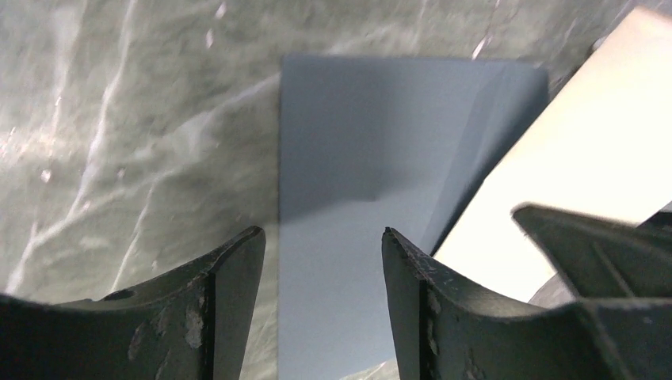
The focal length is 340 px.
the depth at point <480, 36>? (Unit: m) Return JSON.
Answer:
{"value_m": 0.147}
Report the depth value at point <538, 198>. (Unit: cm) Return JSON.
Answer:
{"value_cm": 17.6}
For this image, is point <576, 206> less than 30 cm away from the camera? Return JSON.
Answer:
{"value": true}
